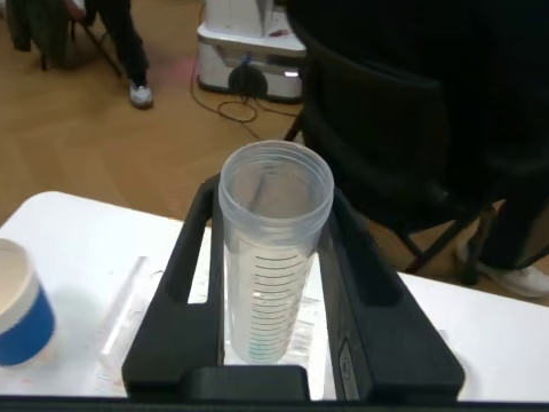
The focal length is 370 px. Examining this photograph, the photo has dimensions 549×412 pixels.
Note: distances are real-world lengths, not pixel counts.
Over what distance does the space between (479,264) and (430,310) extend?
0.932 m

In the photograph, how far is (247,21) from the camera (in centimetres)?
168.3

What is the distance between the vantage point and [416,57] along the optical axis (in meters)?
0.534

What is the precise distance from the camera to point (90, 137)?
1.569 metres

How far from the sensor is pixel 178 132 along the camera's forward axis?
1.654m

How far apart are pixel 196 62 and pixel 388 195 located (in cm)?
168.7

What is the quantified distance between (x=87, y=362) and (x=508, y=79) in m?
0.596

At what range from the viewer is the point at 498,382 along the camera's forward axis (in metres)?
0.326

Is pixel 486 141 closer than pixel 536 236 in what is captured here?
Yes

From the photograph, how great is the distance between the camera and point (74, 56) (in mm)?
2036

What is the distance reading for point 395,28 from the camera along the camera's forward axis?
20.73 inches

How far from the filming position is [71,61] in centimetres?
199.3

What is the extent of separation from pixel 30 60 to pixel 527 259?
244.7 centimetres

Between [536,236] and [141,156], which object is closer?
[536,236]

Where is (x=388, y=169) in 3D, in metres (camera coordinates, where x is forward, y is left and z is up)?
(0.780, -0.229, 0.073)

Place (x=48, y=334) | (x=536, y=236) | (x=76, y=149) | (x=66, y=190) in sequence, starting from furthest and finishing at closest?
(x=76, y=149) > (x=66, y=190) > (x=536, y=236) > (x=48, y=334)

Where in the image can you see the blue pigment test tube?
[270, 275]

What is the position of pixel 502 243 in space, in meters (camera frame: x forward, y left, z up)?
(0.919, -0.529, -0.087)
